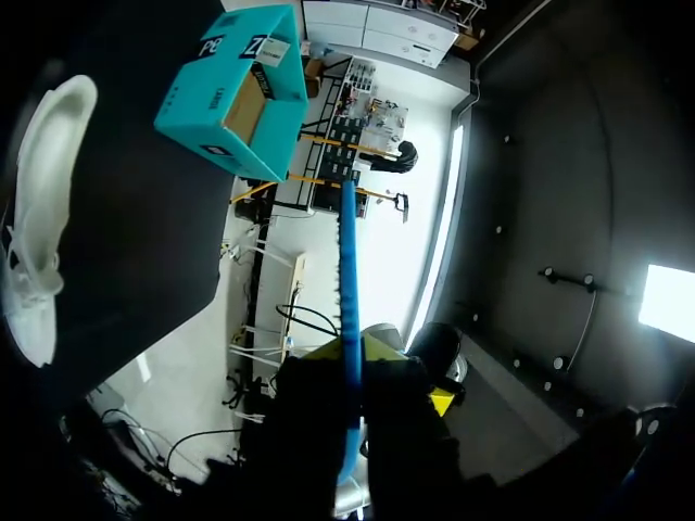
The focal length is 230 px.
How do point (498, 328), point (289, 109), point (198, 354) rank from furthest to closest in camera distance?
point (498, 328), point (198, 354), point (289, 109)

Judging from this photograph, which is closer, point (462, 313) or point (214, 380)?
point (214, 380)

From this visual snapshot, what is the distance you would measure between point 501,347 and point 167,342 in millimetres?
3625

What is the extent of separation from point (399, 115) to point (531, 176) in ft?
6.997

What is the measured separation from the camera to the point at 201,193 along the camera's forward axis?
1.440 ft

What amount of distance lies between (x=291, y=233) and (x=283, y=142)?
8.279ft

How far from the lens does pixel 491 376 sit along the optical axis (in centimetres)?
212.7

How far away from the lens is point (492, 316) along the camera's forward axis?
2.765 m

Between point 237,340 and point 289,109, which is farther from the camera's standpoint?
point 237,340

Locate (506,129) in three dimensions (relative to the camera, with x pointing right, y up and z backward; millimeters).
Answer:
(2522, 2059, -2709)

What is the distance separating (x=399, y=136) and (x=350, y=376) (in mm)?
3472

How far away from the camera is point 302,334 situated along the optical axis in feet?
10.471

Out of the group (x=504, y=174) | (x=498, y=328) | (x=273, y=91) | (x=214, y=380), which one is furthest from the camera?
(x=504, y=174)

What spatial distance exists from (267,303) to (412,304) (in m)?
2.122

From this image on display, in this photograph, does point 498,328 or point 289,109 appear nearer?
point 289,109

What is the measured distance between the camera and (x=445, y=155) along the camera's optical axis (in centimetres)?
307.2

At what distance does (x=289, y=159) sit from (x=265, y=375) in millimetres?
3584

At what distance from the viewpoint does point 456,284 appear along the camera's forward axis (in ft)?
10.666

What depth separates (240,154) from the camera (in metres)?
0.368

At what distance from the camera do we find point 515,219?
259.1 cm

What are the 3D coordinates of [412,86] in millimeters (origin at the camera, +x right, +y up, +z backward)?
(909, 2599, -2738)

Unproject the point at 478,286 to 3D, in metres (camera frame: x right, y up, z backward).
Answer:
(1.989, -0.494, -3.228)

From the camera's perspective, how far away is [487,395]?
2.324m
